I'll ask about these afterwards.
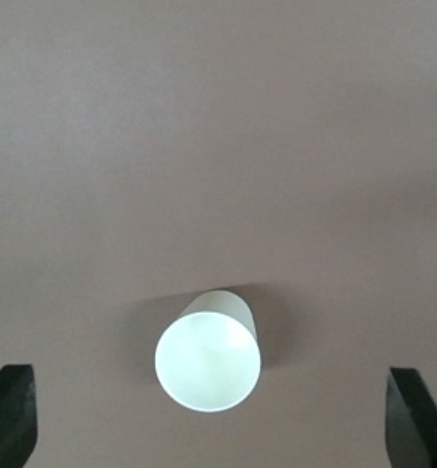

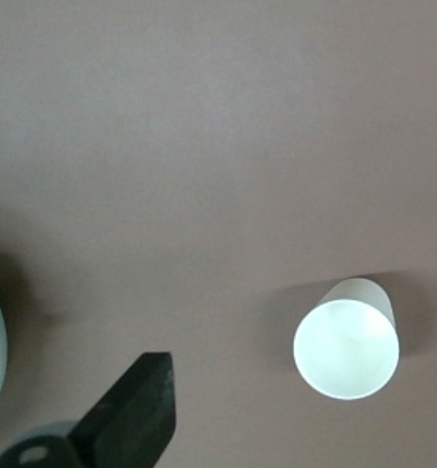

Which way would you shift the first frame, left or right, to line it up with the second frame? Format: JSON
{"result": "right"}
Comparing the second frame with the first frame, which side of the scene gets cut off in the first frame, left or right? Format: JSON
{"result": "left"}
